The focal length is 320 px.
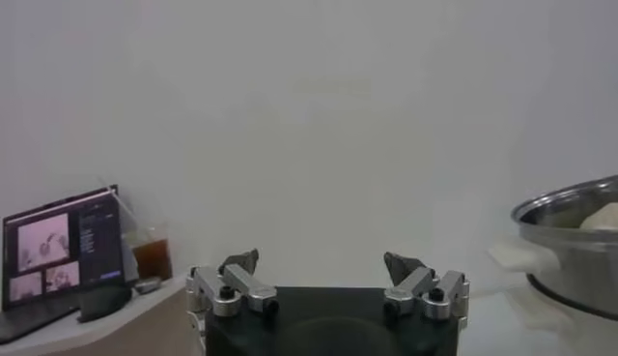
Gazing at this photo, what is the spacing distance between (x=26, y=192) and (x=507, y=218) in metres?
1.282

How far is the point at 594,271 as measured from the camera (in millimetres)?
269

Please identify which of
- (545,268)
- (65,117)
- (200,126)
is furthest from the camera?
(65,117)

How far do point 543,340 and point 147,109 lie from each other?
0.968m

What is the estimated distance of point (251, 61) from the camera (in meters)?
0.777

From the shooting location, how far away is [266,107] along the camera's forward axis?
0.771 metres

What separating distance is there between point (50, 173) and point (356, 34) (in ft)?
3.057

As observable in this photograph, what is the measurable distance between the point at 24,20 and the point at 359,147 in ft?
3.378

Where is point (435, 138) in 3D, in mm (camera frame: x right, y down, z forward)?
(272, -88, 692)

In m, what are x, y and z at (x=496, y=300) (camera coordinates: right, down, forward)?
(0.370, 0.240, 0.626)

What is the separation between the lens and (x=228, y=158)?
795 millimetres

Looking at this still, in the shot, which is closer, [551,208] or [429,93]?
[551,208]

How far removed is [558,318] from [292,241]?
53.9 cm

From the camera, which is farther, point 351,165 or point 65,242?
point 65,242

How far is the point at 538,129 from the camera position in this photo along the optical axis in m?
0.649

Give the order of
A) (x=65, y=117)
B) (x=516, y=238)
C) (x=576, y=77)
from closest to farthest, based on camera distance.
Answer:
1. (x=516, y=238)
2. (x=576, y=77)
3. (x=65, y=117)

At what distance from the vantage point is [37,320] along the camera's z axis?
0.614 metres

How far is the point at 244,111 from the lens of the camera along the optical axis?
2.569 feet

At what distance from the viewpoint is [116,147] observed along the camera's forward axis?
86.3cm

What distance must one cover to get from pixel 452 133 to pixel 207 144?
1.911ft

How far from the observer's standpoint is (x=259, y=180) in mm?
779

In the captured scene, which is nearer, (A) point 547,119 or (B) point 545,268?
(B) point 545,268

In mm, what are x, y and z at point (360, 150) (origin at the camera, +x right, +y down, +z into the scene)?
(114, -66, 726)
